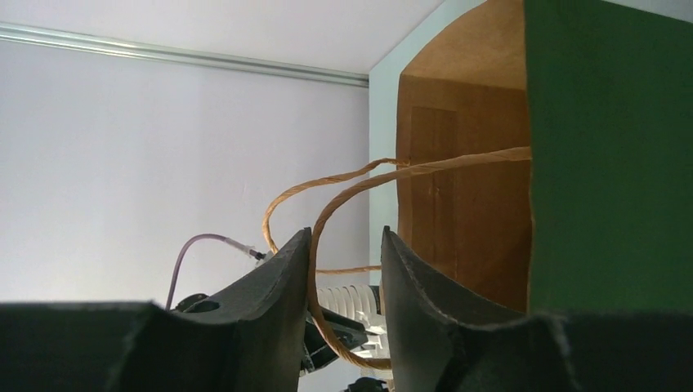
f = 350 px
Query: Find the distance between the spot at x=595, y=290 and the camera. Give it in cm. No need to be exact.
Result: 16
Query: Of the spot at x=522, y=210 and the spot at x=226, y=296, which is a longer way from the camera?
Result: spot at x=522, y=210
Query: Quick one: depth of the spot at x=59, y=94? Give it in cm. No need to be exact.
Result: 78
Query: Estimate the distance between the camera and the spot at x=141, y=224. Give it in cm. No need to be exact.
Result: 83
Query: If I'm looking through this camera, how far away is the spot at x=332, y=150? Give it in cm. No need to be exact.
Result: 101
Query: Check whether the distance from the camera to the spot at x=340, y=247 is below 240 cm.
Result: Yes.
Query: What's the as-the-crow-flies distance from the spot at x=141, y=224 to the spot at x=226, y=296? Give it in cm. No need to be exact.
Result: 89
